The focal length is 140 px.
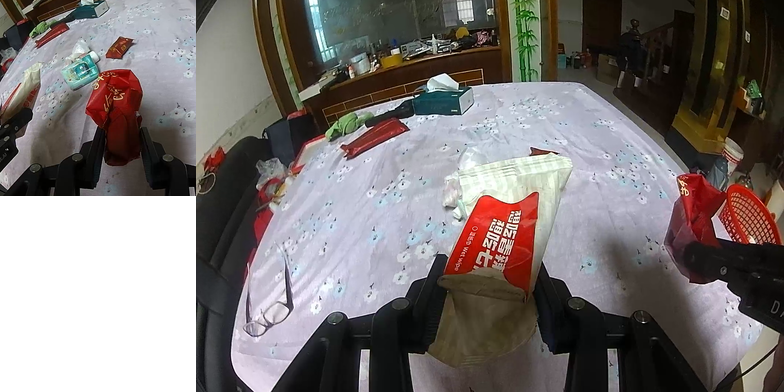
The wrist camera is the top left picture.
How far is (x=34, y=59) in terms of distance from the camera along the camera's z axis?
20.89 inches

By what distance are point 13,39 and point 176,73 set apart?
1539 mm

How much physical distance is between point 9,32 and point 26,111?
1506mm

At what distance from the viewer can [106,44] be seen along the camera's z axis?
39.1 cm

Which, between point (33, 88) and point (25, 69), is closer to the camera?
point (33, 88)

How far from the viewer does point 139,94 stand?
0.11 metres

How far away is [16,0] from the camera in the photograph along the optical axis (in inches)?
43.16

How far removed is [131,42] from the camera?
1.163 ft

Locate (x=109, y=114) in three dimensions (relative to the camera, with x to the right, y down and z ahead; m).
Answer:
(0.009, 0.013, 0.110)

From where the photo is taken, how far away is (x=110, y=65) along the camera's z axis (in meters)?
0.33

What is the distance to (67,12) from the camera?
739mm

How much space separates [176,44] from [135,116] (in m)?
0.28

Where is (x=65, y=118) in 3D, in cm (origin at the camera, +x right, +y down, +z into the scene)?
(-6.9, 4.4, 29.6)

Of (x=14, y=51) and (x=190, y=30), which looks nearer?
(x=190, y=30)

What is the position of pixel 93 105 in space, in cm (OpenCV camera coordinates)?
(-0.4, 0.6, 11.6)

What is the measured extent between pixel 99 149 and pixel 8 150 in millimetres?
92

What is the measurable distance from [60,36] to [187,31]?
1.607 ft

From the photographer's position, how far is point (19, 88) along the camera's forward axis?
163 mm

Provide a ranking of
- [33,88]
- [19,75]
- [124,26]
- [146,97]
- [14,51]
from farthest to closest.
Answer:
[14,51], [19,75], [124,26], [146,97], [33,88]

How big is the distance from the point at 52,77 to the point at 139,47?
10.12 inches

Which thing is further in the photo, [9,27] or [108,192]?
[9,27]

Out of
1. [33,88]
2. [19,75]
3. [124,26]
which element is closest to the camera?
[33,88]

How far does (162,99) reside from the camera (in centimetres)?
23.2
